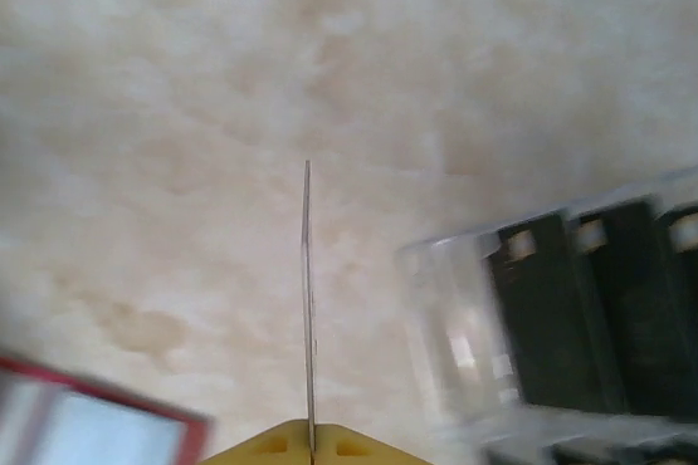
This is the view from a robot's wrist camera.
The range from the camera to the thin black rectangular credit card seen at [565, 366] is 21.5cm.
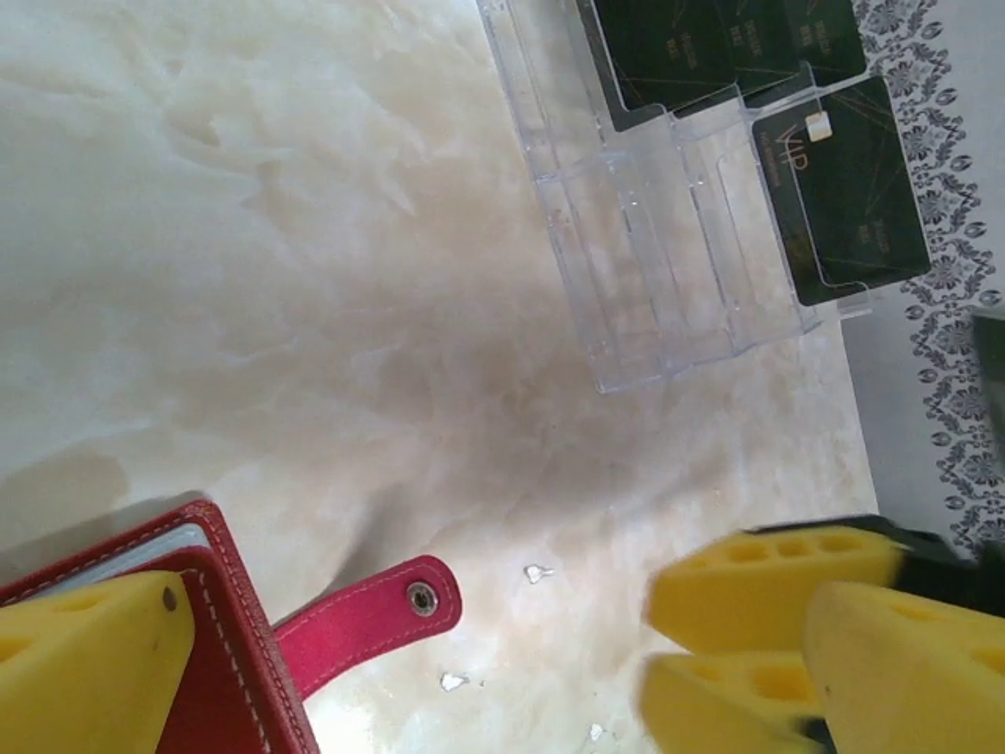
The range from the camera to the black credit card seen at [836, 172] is 26.5cm.
